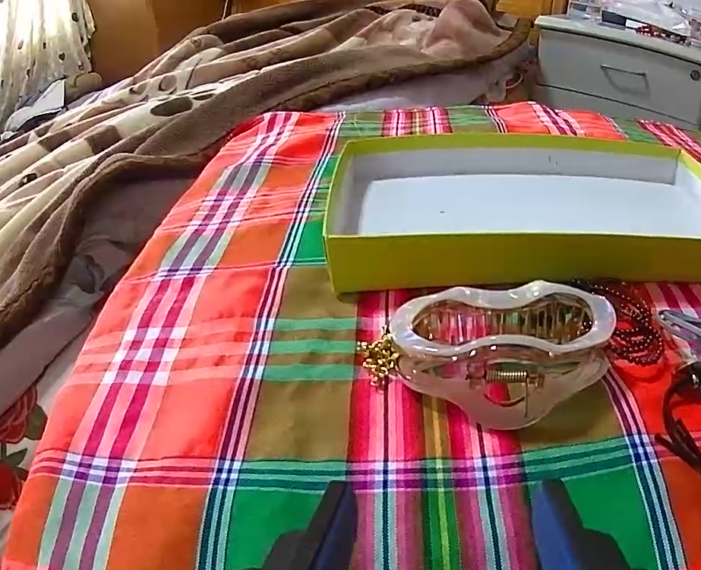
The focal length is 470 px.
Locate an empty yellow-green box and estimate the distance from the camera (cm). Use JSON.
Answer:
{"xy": [557, 256], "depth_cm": 22.4}

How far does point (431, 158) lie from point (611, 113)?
79.2cm

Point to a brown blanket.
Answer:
(71,169)

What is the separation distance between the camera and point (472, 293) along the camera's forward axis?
0.628ft

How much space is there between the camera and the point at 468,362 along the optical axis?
166mm

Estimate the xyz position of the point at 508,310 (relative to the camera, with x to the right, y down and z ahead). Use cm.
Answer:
(6.4, 1.0, 18.2)

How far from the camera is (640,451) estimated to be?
14.6cm

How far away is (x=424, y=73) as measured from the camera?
71.6 cm

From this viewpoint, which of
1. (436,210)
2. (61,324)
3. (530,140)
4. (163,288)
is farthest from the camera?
(61,324)

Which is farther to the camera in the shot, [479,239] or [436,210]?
[436,210]

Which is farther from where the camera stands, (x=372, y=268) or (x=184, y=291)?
(x=184, y=291)

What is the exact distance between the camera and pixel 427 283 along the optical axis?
24.2 centimetres

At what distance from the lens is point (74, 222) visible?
437 millimetres

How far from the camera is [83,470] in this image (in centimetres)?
17.8

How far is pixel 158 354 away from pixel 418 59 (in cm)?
70.8

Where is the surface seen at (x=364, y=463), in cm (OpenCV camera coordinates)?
(0.4, 6.7, 16.8)

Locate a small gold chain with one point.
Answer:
(378, 355)

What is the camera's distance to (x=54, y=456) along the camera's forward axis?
18.5 centimetres

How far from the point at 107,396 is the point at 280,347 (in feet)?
0.316

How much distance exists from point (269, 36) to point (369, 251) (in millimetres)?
1297
